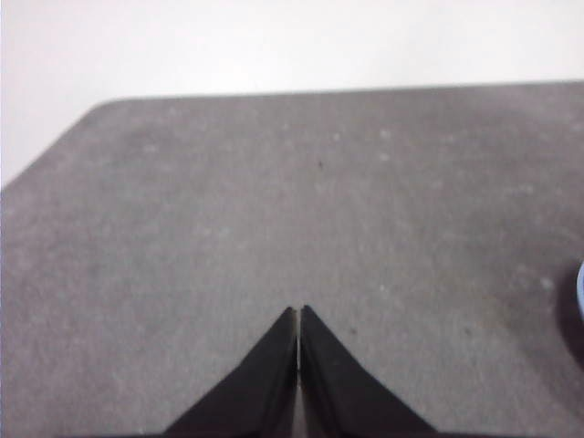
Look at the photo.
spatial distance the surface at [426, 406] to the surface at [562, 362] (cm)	9.2
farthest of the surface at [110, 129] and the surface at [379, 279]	surface at [110, 129]
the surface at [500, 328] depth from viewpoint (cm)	27.1
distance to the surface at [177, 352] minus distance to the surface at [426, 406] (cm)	3.4
